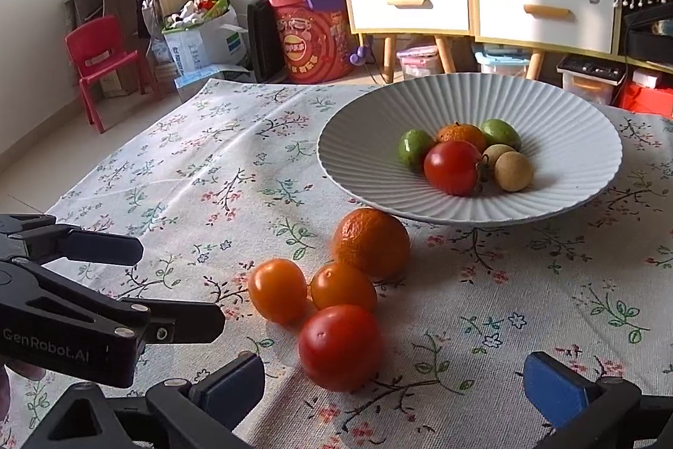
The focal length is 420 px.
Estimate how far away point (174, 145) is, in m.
0.408
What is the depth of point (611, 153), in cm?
23.9
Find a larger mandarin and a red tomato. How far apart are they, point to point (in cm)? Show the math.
Larger mandarin: at (370, 244), depth ≈ 21.4 cm
Red tomato: at (452, 167), depth ≈ 25.5 cm
Offset in the image plane ≈ 6.9 cm
Depth offset = 25.5 - 21.4 = 4.1 cm
Straight-line distance = sqrt(offset in the image plane^2 + depth offset^2) = sqrt(6.9^2 + 4.1^2) = 8.0 cm
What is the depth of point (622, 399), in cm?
7.8
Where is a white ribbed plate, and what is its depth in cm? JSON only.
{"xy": [572, 109], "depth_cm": 29.1}
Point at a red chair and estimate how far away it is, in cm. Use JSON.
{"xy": [103, 59], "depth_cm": 152.1}
